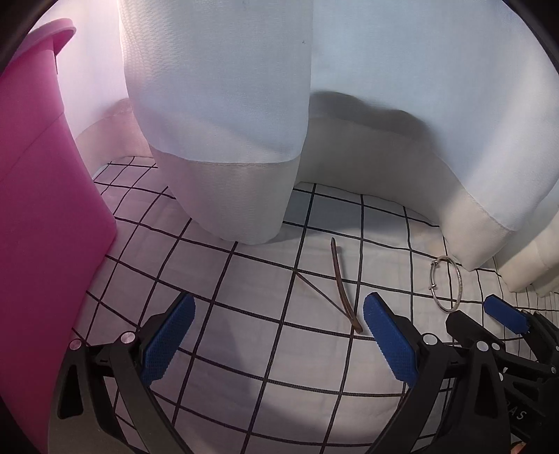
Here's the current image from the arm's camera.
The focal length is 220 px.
Q: Estimate, in the real 3D scene, the distance from the point at [165, 93] to the point at [284, 329]. I need it in metres. A rough figure will do. Tell me briefly.
A: Taking depth into account, the point at [165, 93] and the point at [284, 329] are 0.15 m apart.
Q: Estimate, in the real 3D scene, the distance from the point at [326, 71] to the point at [151, 349]. I need it in metres. A rough figure will do. Tell me briefly.
A: Taking depth into account, the point at [326, 71] and the point at [151, 349] are 0.19 m apart.
Q: Estimate, in the real 3D scene, the distance from the point at [431, 297] to the point at [406, 164]. I need it in metres. A rough figure will do. Tell me briefly.
A: Taking depth into account, the point at [431, 297] and the point at [406, 164] are 0.11 m apart.
